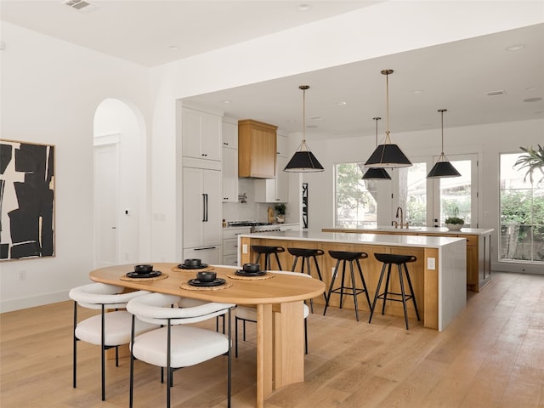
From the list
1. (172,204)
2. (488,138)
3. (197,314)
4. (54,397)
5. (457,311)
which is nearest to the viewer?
(197,314)

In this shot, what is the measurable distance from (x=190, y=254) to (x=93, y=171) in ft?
5.93

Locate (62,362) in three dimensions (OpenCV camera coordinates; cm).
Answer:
(-167, 127, 342)

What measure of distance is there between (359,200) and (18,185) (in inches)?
275

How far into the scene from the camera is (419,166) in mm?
9062

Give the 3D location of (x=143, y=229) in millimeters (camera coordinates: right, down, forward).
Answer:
(-1951, 393, 6488)

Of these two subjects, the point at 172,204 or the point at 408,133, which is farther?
the point at 408,133

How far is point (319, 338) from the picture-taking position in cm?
402

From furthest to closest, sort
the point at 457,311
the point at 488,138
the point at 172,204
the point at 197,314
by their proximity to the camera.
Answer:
the point at 488,138
the point at 172,204
the point at 457,311
the point at 197,314

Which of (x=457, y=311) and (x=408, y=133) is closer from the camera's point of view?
(x=457, y=311)

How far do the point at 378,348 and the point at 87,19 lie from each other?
4.56m

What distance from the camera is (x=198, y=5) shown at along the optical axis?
14.3 ft

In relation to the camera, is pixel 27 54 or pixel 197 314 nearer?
pixel 197 314

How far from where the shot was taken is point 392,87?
5.58 metres

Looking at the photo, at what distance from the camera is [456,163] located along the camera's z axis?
28.5 ft

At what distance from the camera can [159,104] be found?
21.1 ft

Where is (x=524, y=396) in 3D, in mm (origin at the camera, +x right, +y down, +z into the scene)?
(1668, 1274, 2834)

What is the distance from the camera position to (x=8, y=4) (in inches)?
175

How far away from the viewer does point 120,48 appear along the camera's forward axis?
561cm

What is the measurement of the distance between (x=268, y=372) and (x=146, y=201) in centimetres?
422

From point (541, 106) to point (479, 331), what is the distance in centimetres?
441

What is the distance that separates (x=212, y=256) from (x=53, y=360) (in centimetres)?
348

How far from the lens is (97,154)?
7773 millimetres
